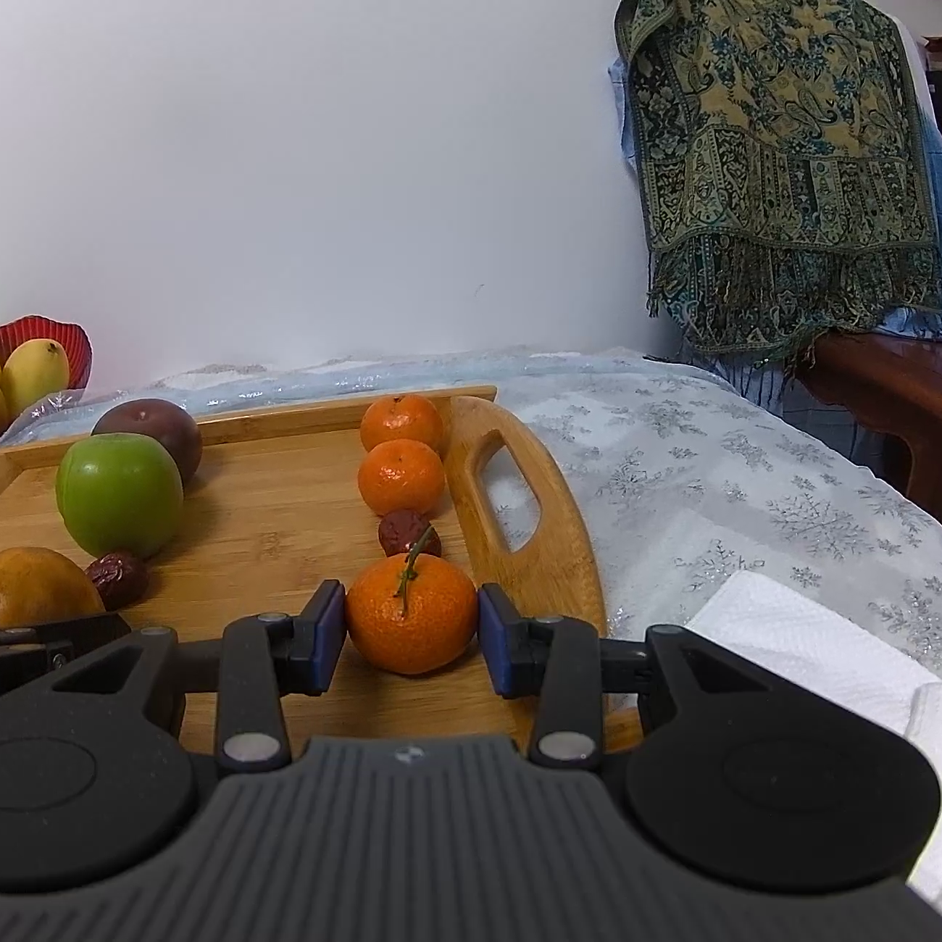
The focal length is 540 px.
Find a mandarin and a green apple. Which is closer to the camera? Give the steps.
Mandarin: pixel (400, 475), depth ≈ 22.5 cm
Green apple: pixel (118, 485), depth ≈ 19.3 cm
Compare the depths: 19.3 < 22.5
Answer: green apple
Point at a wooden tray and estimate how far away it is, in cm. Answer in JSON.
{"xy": [279, 518], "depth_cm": 24.5}
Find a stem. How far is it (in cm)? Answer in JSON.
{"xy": [408, 574], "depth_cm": 13.5}
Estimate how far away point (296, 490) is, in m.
0.267
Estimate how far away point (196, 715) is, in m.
0.130
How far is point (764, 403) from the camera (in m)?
0.564
